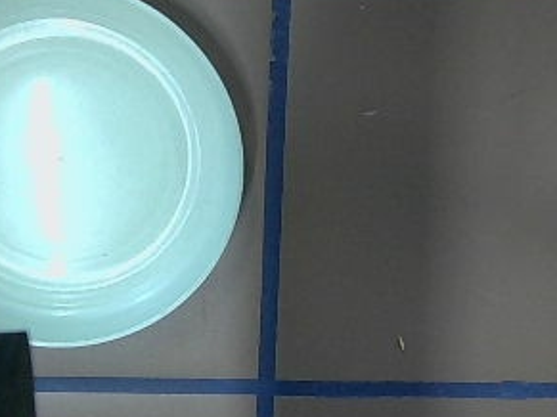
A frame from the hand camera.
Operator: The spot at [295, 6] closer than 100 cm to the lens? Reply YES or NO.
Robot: YES
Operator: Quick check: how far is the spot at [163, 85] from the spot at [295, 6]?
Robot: The spot at [295, 6] lies at a distance from the spot at [163, 85] of about 8.3 cm.
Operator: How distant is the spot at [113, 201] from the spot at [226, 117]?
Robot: As the crow flies, the spot at [226, 117] to the spot at [113, 201] is 7.8 cm.
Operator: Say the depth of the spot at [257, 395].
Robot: The spot at [257, 395] appears at a camera distance of 51.9 cm.
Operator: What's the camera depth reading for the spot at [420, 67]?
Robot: Looking through the camera, the spot at [420, 67] is about 48.3 cm away.
